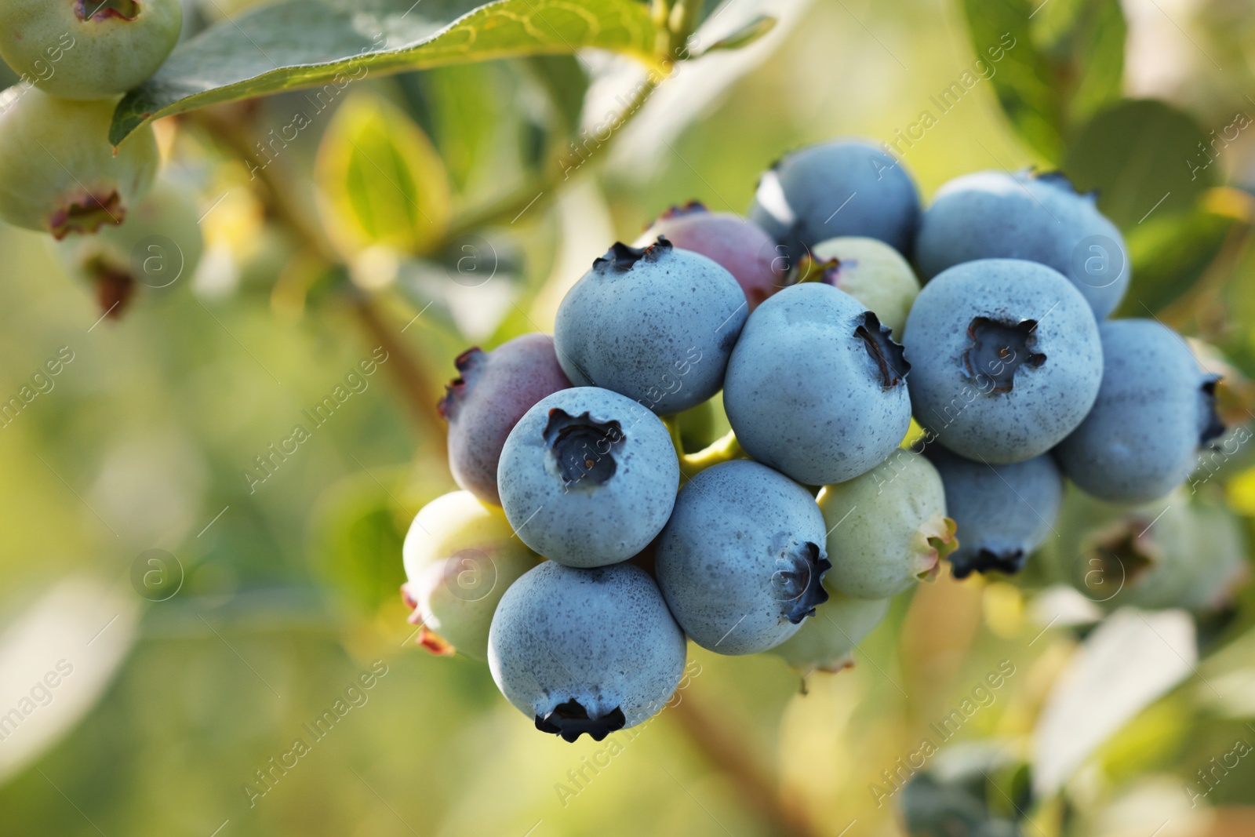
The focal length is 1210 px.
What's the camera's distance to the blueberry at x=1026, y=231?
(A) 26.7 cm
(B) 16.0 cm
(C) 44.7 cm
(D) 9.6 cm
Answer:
D
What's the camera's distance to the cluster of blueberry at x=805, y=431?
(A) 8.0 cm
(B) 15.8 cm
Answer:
A
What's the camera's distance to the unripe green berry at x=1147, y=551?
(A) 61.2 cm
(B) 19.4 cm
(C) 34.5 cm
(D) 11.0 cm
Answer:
D
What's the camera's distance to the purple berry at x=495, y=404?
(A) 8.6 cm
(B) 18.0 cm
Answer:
A
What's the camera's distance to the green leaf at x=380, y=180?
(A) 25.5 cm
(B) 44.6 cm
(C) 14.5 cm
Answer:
C
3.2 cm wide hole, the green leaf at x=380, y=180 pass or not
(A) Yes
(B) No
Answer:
A
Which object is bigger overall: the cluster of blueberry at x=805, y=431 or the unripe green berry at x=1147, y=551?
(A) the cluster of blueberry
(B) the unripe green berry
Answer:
A
